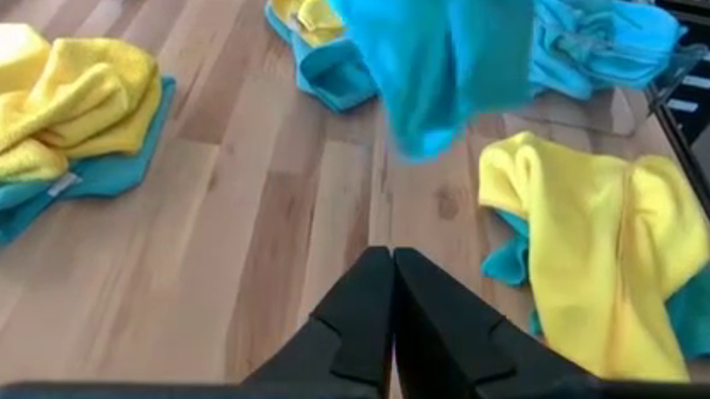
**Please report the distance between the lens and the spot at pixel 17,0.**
56.8 cm

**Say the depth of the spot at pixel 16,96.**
40.5 cm

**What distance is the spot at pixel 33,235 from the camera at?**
38.3 cm

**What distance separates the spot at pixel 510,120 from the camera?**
56.7 cm

